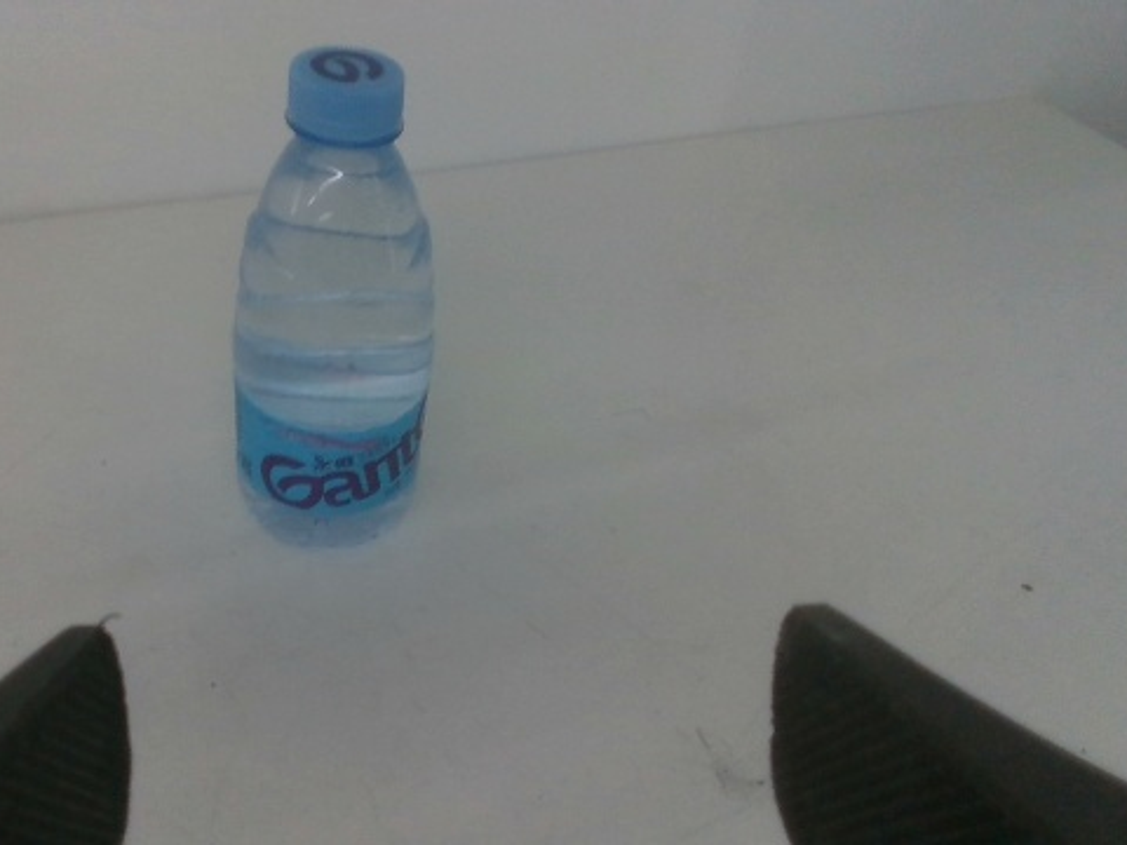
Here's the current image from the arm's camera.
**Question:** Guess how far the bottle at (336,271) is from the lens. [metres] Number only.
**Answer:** 0.301

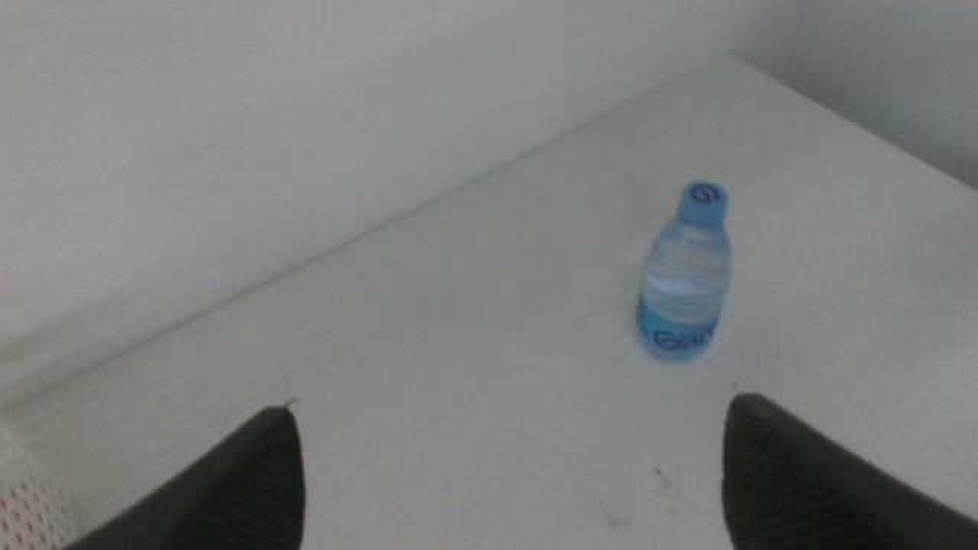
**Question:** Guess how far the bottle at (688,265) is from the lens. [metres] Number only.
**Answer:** 0.489

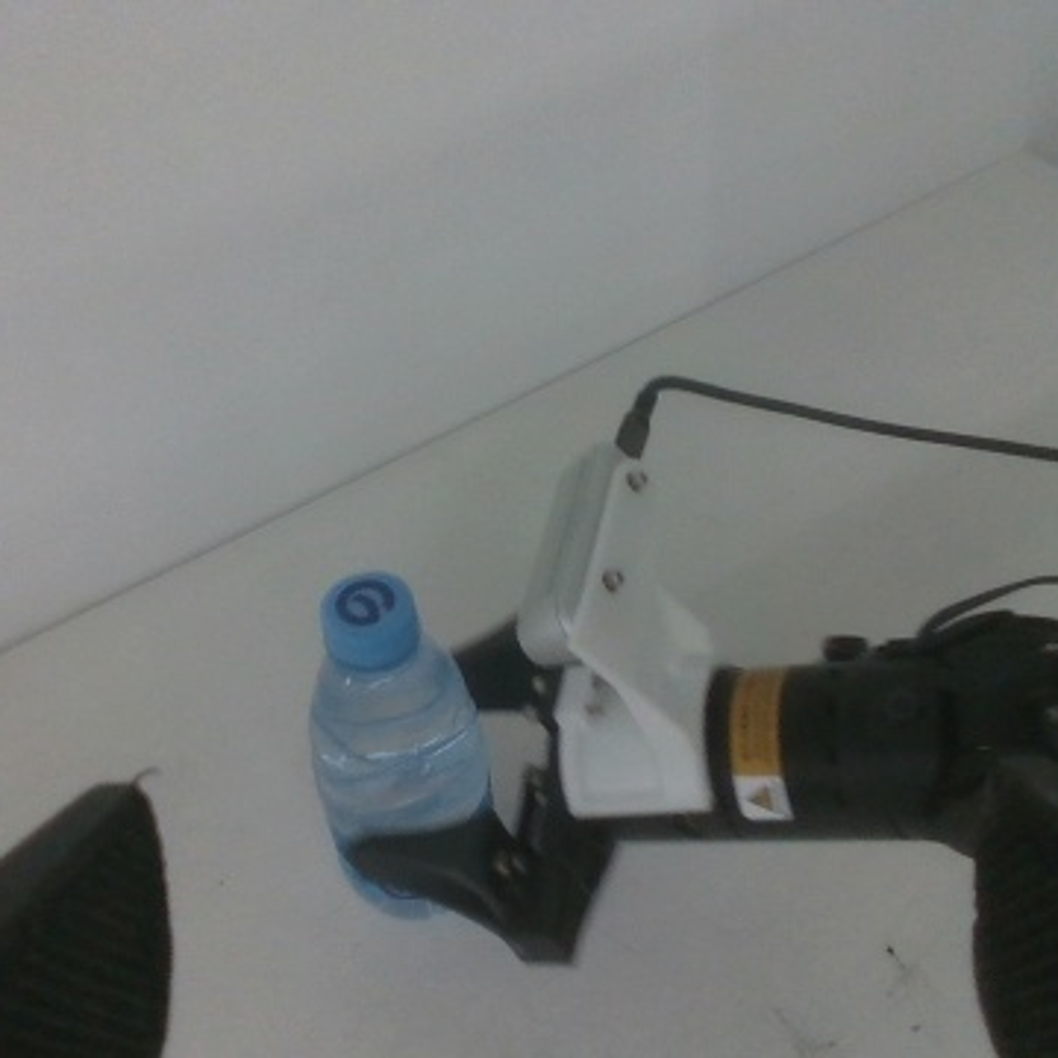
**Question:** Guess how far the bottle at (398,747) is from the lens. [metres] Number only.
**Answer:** 0.446

